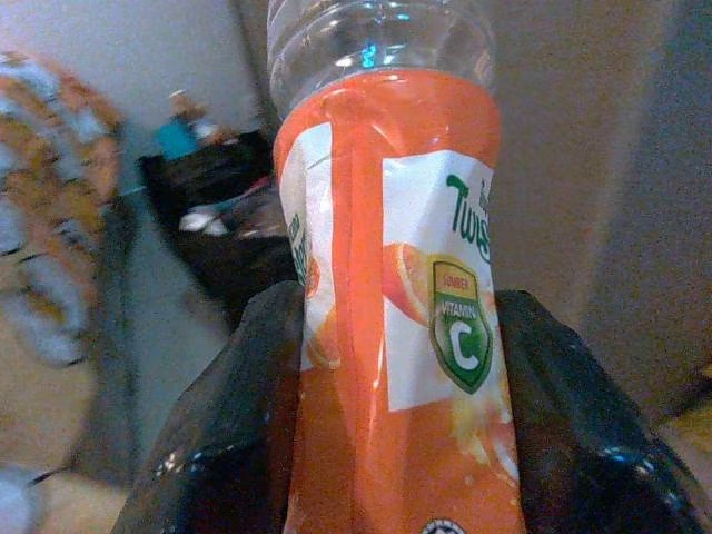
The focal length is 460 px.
Question: distance camera point (302, 318)
Give it in cm. Digits only.
Answer: 8.0

Question: Give me the range from the camera to point (411, 510). Give it in cm. Digits only.
Answer: 6.1

Question: Tell me by how much point (601, 255) is farther from the camera than point (419, 116). Give it in cm. Digits only.
Answer: 37.5

Question: Find the depth of point (404, 439). Give it in cm. Digits only.
Answer: 6.4

Question: For this image, determine the depth of point (536, 339). Give it in cm. Digits only.
Answer: 7.4

Question: If I'm looking through this camera, how far away is point (482, 472), in cm? Digits only.
Answer: 6.5

